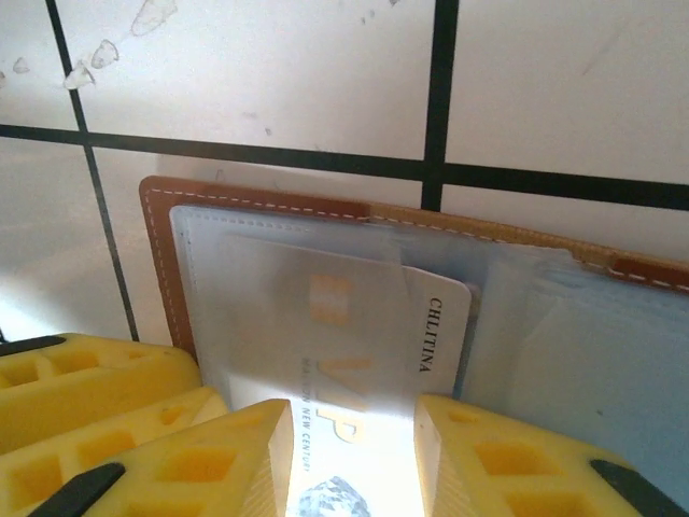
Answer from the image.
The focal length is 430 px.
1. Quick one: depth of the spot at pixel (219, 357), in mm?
about 112 mm
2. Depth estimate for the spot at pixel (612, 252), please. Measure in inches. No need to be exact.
about 3 in
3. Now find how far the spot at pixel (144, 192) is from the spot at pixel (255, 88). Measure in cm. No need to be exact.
about 4 cm
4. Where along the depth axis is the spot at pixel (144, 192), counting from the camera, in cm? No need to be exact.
about 11 cm
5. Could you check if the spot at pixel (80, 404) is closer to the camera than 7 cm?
no
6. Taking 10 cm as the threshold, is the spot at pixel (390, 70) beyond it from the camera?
no
